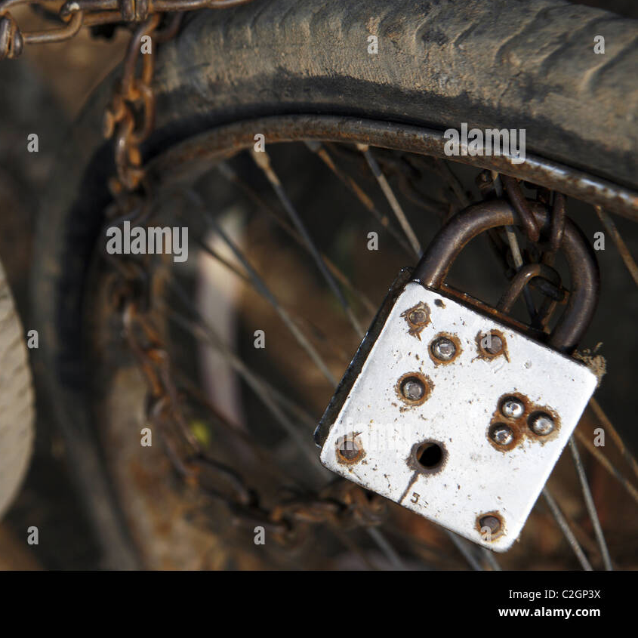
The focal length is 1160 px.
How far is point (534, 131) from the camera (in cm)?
34.2
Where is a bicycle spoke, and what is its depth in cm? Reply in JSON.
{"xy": [265, 291], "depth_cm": 49.4}
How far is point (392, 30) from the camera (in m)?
0.37
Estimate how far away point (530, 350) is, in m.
0.34
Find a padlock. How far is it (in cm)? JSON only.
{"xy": [462, 392], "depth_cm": 35.2}
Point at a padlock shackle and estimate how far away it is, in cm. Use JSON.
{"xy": [506, 217], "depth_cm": 35.2}
